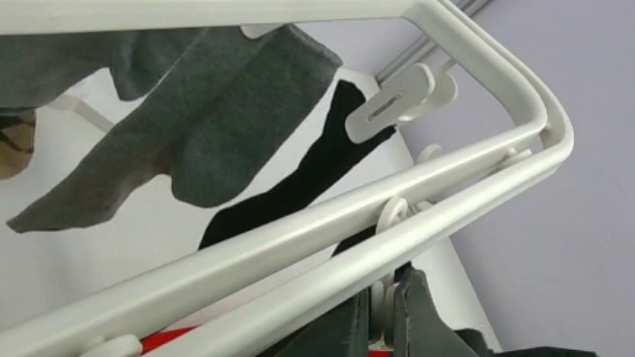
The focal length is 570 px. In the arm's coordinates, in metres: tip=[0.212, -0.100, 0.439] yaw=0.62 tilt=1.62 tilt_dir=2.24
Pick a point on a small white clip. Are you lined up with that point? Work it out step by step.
Small white clip: at (386, 284)
Spot straight below the gripper: (382, 283)
Gap right in the picture ≈ -0.010 m
Gap up in the picture ≈ -0.012 m
Picture right, in the arm's axes = (cos(yaw), sin(yaw)) = (cos(0.62), sin(0.62)) = (0.814, 0.581)
Picture up, in the arm's axes = (-sin(yaw), cos(yaw)) = (-0.581, 0.814)
Move = gap right × picture right + gap up × picture up = -0.010 × (0.814, 0.581) + (-0.012) × (-0.581, 0.814) = (-0.001, -0.016) m
New position = tip + move = (0.212, -0.100) + (-0.001, -0.016) = (0.211, -0.116) m
Length of the move = √((-0.001)² + (-0.016)²) = 0.016 m
Lined up (within 0.02 m)? 0.016 < 0.02, so yes
